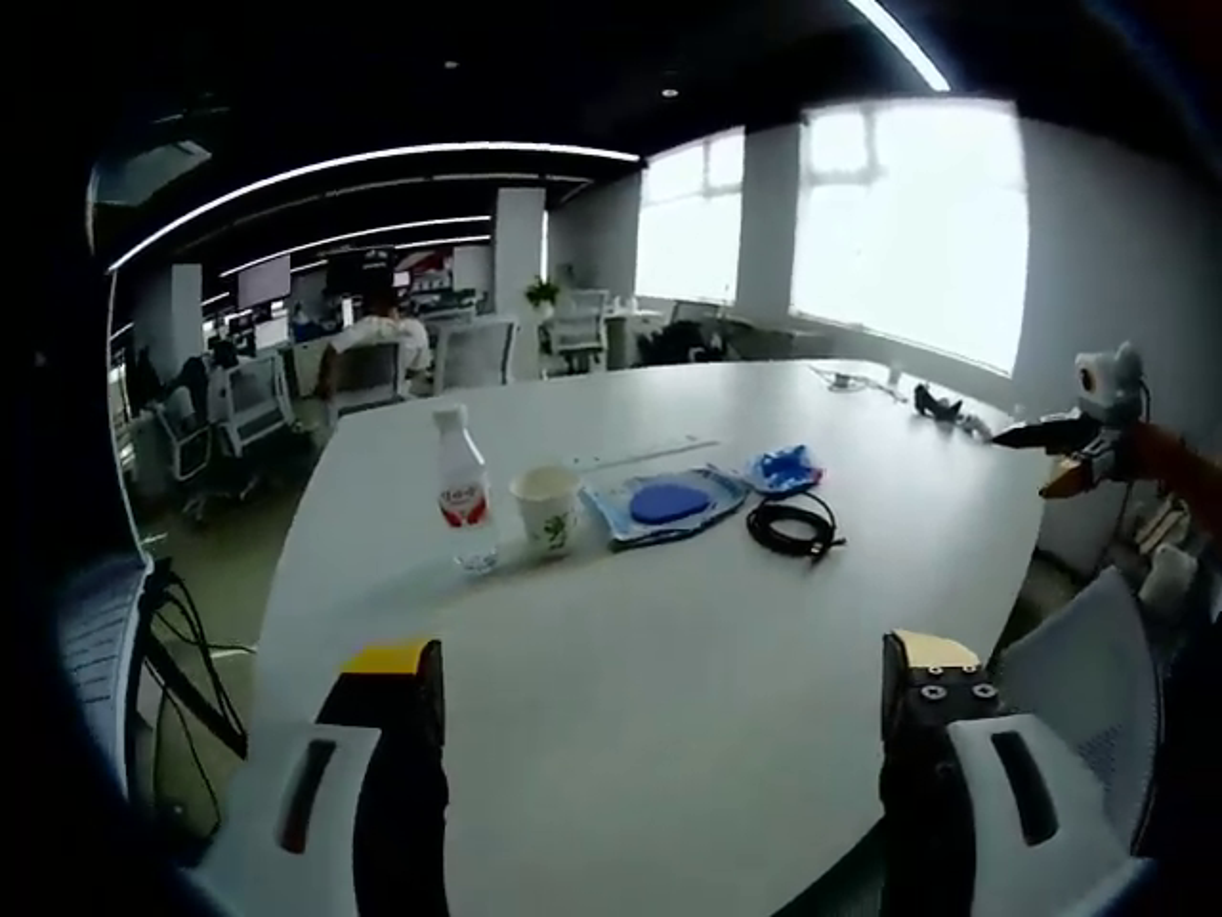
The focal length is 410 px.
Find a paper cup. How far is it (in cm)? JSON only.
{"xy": [547, 509], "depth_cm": 39.0}
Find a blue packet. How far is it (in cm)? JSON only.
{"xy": [783, 469], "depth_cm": 61.2}
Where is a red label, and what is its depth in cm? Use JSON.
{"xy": [461, 493], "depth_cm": 34.4}
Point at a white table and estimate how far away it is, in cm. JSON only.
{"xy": [631, 669], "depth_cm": 30.2}
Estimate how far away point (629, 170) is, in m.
4.021
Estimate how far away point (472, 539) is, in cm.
37.1
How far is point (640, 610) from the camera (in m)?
0.364
